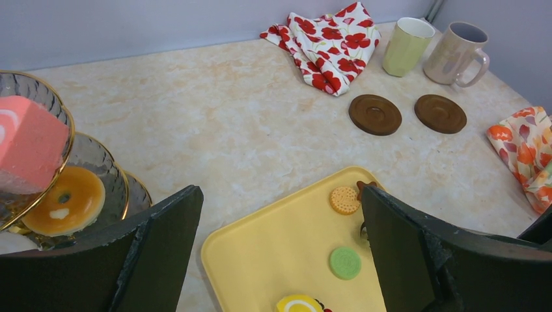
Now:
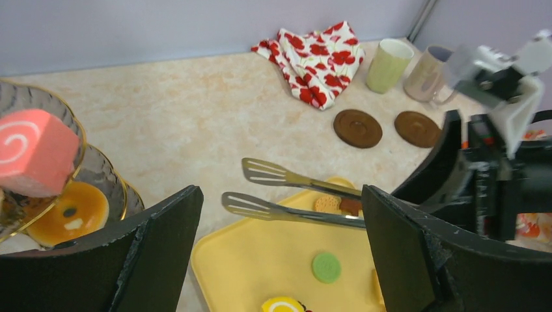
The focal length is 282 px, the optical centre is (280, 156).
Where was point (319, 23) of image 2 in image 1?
[331, 6]
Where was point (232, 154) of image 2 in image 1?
[242, 145]
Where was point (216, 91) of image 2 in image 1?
[224, 80]
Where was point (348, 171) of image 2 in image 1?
[366, 160]
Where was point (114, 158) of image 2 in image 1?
[121, 152]
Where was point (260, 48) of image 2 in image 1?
[269, 34]
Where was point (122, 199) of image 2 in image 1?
[124, 194]
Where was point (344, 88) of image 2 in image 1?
[359, 72]
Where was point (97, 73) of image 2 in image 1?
[103, 66]
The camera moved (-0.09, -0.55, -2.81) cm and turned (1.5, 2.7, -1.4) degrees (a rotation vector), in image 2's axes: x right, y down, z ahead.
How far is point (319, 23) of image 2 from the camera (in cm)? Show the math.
Match in image 1: (331, 6)
Lens distortion: small
Corrected for the turn = (331, 6) rotated by (-1.5, -2.7, 1.4) degrees = (320, 18)
Disparity in y = 18 - 23 = -5 px, too small to triangulate
Estimated depth: about 79.6 cm
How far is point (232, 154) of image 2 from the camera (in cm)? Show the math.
Match in image 1: (242, 145)
Lens distortion: small
Corrected for the turn = (242, 145) rotated by (-1.5, -2.7, 1.4) degrees = (229, 151)
Disparity in x = 229 - 232 = -3 px, too small to triangulate
Estimated depth: about 53.2 cm
